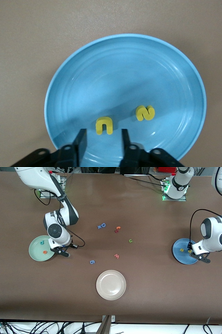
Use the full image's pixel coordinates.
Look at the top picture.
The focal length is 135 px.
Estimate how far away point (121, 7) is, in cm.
15.3
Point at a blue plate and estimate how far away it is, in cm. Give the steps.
Position in the image: (104, 69)
Edge pixels: (44, 108), (205, 91)
Size in the image = √((205 - 44)² + (108 - 91)²) = 162 px
Actual size ≈ 19.0 cm
Distance = focal length × actual size / size in the image = 135 × 19.0 / 162 = 15.8 cm
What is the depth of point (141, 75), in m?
0.171
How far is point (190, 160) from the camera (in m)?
0.217
